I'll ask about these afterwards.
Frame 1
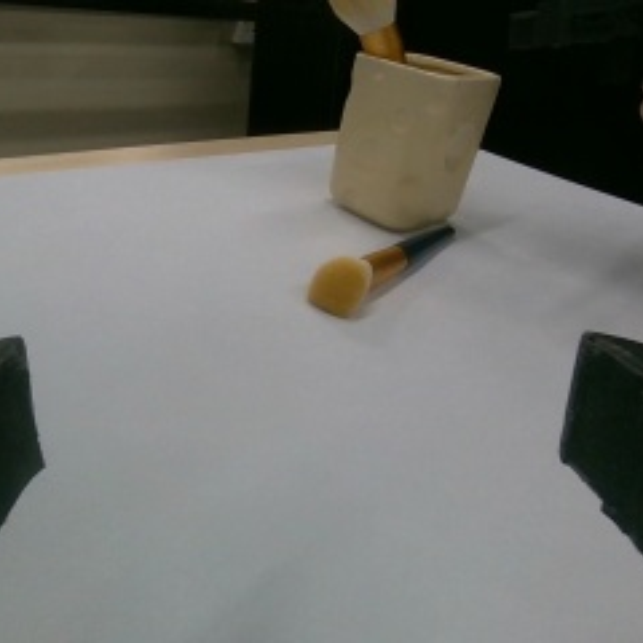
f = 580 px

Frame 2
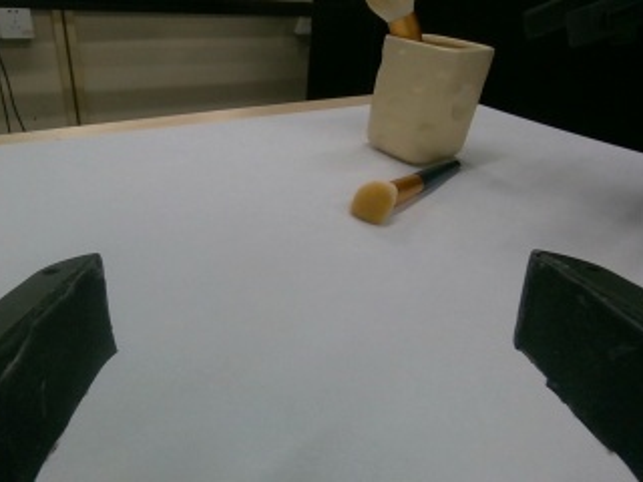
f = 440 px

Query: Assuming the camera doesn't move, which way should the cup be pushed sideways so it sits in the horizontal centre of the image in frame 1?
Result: left
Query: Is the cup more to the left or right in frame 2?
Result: right
